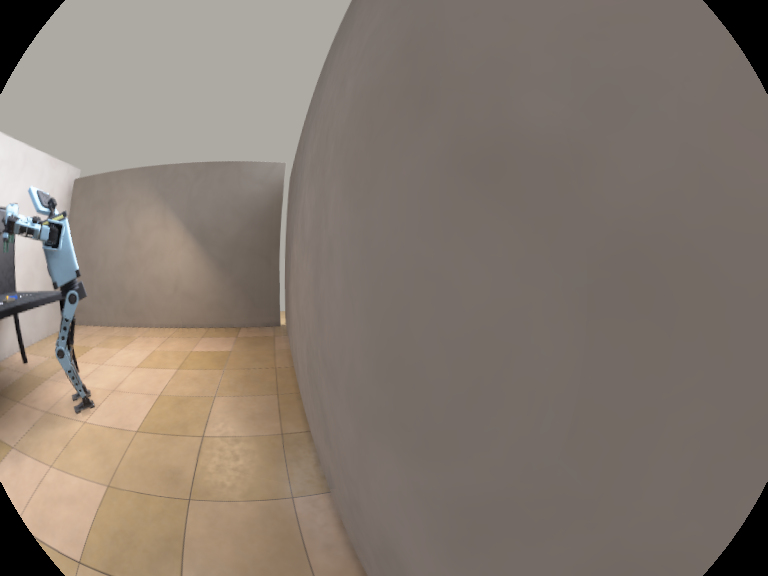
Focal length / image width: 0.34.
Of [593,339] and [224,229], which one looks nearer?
[593,339]

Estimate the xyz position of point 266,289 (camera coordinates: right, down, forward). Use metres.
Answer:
(-1.662, 0.021, 3.410)

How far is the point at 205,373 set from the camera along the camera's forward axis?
1851 millimetres

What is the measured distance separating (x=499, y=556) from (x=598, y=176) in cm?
28.3

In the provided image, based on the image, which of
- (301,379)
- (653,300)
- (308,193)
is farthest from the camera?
(301,379)

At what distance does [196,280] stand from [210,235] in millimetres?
660

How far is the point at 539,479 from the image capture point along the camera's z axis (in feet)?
0.365

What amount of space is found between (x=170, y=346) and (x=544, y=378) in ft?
11.163

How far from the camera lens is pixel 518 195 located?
0.139m

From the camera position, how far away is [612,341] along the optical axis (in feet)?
0.285

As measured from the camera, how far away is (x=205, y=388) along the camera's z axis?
5.303ft

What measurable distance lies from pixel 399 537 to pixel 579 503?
1.190ft

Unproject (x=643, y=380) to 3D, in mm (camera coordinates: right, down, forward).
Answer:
(116, 41, 69)

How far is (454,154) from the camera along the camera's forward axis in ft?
0.632

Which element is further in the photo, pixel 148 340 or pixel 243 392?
pixel 148 340

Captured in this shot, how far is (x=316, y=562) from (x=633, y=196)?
117.3 cm

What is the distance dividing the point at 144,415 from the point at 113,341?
203.6cm

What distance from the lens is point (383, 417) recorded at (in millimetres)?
337

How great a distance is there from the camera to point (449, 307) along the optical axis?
0.684ft

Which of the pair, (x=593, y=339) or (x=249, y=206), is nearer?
(x=593, y=339)

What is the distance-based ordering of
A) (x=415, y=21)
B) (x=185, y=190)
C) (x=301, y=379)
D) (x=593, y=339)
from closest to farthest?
(x=593, y=339)
(x=415, y=21)
(x=301, y=379)
(x=185, y=190)

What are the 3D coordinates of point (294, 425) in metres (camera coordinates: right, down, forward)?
(-0.561, 0.862, 1.401)

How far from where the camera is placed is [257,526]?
0.633 m
